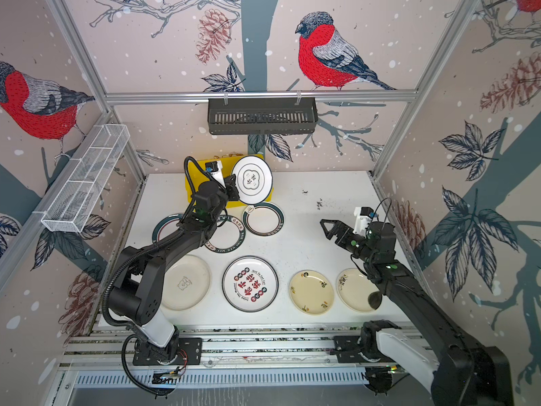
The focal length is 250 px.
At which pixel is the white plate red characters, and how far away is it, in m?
(250, 284), 0.878 m
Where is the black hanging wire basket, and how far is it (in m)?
(298, 115), 0.979 m
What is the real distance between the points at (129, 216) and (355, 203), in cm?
105.1
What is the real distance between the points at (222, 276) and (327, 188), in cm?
66.0
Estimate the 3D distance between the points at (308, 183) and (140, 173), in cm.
85.3
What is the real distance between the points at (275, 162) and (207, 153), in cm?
34.4
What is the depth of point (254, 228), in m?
1.030
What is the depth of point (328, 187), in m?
1.210
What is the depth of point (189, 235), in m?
0.608
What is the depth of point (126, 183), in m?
1.175
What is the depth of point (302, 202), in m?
1.132
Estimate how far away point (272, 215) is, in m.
1.092
